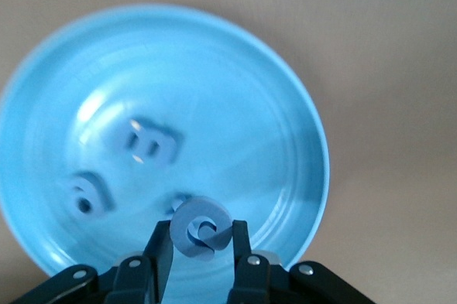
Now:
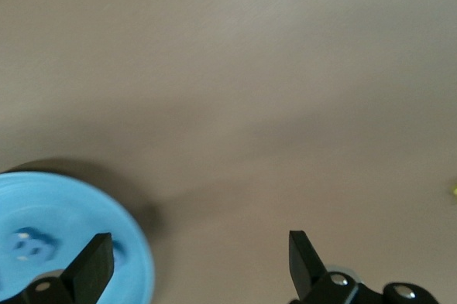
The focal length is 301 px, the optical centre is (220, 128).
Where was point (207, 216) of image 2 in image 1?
[390, 82]
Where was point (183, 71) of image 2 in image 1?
out of view
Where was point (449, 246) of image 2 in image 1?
out of view
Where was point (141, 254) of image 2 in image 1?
[305, 139]
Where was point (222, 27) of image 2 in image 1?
out of view
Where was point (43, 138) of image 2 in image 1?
out of view
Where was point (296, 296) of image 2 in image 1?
on the gripper
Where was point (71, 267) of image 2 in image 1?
on the gripper
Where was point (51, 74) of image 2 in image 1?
out of view
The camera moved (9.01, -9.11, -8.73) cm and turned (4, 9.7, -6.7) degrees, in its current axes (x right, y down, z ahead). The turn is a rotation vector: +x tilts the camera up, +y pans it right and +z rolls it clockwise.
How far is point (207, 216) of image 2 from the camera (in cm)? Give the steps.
Match in image 1: (390, 82)
Lens distortion: small
Without the rotation = (390, 82) rotated by (-4, -9.7, 6.7) degrees = (330, 122)
Disparity in x = 330 - 207 = 123 px
Pixels from centre = 330 - 220 = 110 px
Depth = (focal length · move right - pixels from centre · move ahead) / disparity = (301 · 9.01 - 110 · (-8.73)) / 123 = (2712.01 - (-960.3)) / 123 = 3672.31 / 123 = 29.9 cm
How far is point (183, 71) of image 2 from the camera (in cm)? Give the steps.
Match in image 1: out of view, so can't triangulate
Estimated depth ≈ 26.4 cm
